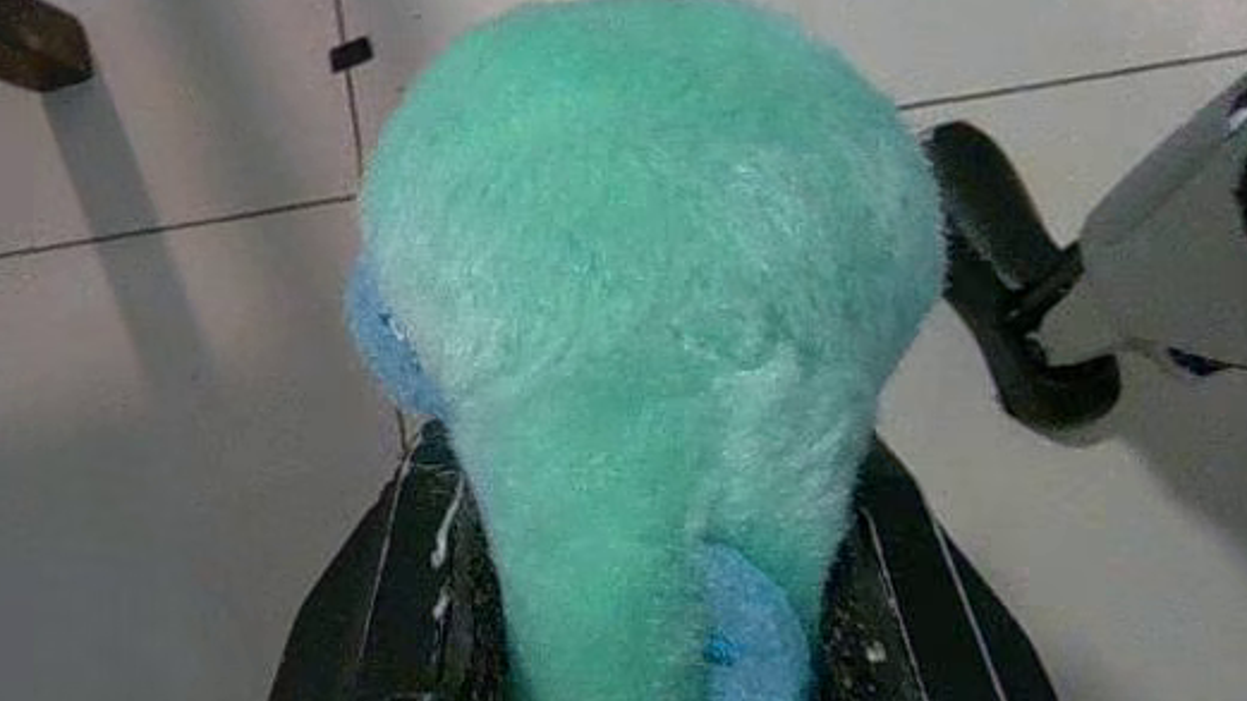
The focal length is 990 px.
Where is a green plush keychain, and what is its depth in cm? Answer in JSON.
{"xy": [649, 381], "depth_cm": 6.9}
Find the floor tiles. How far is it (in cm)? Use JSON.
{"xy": [41, 407], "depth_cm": 63.9}
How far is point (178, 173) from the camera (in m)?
0.63
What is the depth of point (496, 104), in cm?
8.0
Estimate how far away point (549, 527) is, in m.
0.07
